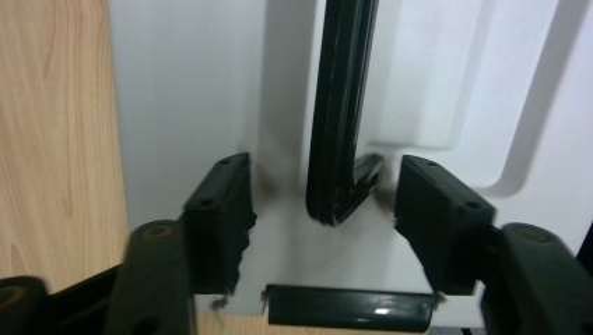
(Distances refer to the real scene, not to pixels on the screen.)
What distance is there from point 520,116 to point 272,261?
0.111m

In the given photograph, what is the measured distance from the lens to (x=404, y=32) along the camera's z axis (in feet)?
0.344

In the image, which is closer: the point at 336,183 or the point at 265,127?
the point at 336,183

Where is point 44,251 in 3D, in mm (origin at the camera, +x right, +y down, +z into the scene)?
(-231, 77, 276)

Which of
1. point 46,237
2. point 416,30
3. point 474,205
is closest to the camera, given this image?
point 474,205

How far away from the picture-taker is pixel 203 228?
7.2cm

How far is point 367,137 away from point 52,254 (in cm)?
31.5

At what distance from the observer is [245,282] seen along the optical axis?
0.124m

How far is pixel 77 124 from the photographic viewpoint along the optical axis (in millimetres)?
240

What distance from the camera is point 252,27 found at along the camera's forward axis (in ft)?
0.340

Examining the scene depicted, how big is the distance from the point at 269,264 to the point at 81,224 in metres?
0.230

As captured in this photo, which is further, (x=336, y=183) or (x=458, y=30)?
(x=458, y=30)

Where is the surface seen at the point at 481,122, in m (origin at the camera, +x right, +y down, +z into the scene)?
(0.070, -0.017, 0.114)

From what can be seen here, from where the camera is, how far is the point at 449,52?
4.20 inches

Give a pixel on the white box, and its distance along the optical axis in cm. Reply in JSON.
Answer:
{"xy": [189, 84], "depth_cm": 10.9}

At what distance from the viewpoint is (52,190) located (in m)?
0.257

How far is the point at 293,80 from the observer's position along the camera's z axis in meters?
0.108

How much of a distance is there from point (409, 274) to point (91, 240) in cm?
28.0
